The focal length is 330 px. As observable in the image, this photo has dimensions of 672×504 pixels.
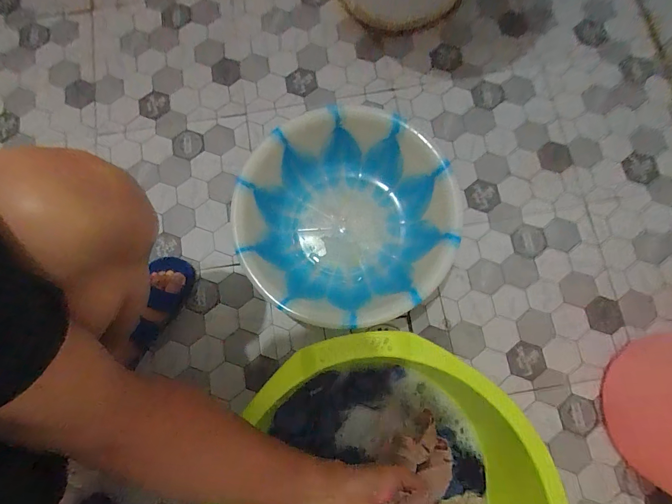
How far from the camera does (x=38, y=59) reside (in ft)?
2.313

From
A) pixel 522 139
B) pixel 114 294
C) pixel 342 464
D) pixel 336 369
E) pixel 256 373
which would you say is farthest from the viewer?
pixel 522 139

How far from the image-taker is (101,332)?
282mm

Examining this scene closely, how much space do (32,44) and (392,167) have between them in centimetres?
83.8

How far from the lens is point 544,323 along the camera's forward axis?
1.891ft

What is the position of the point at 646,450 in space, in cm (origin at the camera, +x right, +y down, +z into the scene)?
(48.1, 30.7, 51.3)

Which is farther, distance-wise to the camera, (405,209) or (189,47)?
(189,47)

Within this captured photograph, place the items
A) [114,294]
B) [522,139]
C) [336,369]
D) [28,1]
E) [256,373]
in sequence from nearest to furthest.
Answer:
1. [114,294]
2. [336,369]
3. [256,373]
4. [522,139]
5. [28,1]

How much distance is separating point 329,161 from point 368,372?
368mm

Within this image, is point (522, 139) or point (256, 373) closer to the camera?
point (256, 373)

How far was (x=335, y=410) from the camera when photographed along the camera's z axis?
49.0cm

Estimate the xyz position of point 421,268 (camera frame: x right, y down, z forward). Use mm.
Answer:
(136, 26, 527)

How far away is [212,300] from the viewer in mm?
599

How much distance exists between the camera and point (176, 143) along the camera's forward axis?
0.663 m

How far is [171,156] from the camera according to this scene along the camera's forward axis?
2.162 feet

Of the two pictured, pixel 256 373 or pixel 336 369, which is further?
pixel 256 373

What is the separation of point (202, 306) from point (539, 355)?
23.42 inches

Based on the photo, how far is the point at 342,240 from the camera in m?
0.629

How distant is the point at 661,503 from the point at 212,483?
683 mm

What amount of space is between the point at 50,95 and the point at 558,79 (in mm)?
1044

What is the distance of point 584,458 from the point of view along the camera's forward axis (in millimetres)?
534

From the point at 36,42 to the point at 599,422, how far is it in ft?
4.381

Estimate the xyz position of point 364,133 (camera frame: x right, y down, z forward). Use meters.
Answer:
(0.049, -0.204, 0.571)
